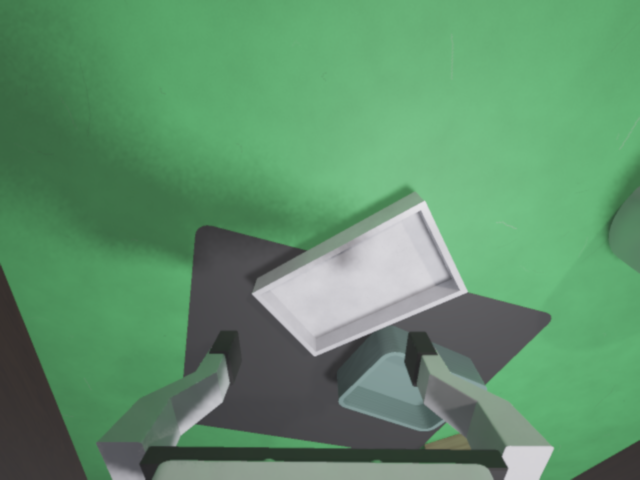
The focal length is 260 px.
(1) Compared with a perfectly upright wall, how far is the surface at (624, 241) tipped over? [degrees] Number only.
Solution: 7
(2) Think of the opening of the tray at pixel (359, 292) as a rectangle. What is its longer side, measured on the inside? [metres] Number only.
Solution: 0.13
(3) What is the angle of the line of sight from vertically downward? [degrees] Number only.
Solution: 30
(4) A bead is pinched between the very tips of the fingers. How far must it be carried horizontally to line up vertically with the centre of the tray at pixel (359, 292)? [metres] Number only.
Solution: 0.03
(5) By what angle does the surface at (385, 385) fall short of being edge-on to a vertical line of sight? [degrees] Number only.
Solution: 90
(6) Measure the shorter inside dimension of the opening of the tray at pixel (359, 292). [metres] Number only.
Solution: 0.08
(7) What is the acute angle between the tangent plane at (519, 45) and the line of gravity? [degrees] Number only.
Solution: 90
